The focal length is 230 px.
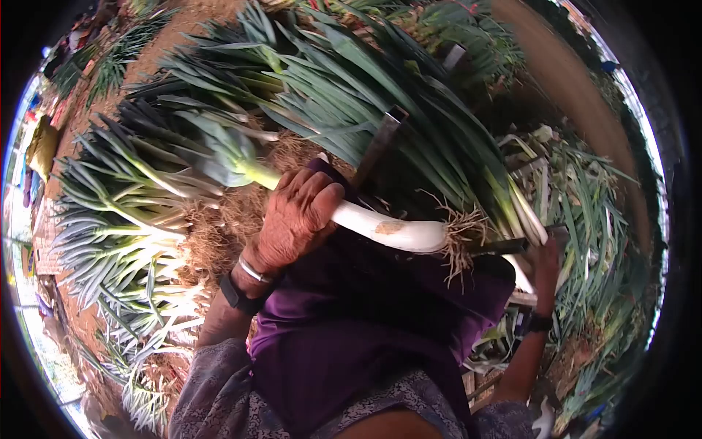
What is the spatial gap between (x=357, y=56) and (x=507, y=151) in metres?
0.819

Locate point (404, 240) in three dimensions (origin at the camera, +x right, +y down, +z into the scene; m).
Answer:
(0.049, 0.022, 0.185)

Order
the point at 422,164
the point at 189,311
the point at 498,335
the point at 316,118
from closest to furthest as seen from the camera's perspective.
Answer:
the point at 422,164 < the point at 316,118 < the point at 189,311 < the point at 498,335

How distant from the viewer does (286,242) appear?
23.5 cm

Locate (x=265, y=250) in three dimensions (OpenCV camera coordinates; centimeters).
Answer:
(-9.2, 4.2, 24.4)

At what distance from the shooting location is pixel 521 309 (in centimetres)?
34.4

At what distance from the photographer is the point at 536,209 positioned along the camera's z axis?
73.6 centimetres

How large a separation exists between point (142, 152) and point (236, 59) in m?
0.557

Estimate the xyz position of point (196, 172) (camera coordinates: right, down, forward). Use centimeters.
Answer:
(-44.6, -12.4, 55.5)

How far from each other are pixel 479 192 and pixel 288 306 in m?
0.503

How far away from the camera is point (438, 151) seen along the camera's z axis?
0.399 metres

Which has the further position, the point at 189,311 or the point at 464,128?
the point at 189,311

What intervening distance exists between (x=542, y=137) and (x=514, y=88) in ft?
1.628

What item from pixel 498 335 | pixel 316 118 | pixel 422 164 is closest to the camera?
pixel 422 164

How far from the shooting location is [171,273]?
0.578m

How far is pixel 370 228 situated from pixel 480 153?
404 mm

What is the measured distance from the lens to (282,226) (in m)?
0.234

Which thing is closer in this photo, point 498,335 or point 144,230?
point 144,230

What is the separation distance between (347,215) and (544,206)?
101.4 cm

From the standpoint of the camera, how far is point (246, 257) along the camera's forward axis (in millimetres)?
249

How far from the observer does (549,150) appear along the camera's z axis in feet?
2.488

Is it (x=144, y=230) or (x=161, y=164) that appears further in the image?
(x=161, y=164)

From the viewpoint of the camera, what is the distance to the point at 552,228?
538mm
